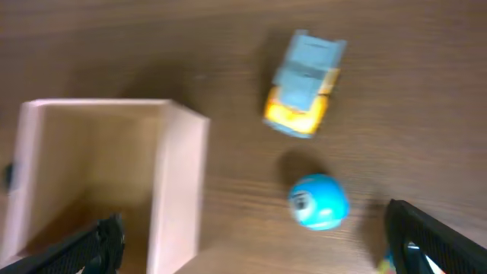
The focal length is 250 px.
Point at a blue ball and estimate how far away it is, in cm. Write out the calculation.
Location: (318, 202)
Endpoints: (309, 175), (327, 229)
Apparent size = √((327 - 309)² + (229 - 175)²) = 57 px
Actual size ≈ 5.7 cm
Distance from the camera = focal length · actual size / apparent size = 250 · 5.7 / 57 = 25.0 cm
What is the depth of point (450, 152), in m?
0.272
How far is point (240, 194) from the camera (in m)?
0.322
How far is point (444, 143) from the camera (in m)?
0.274
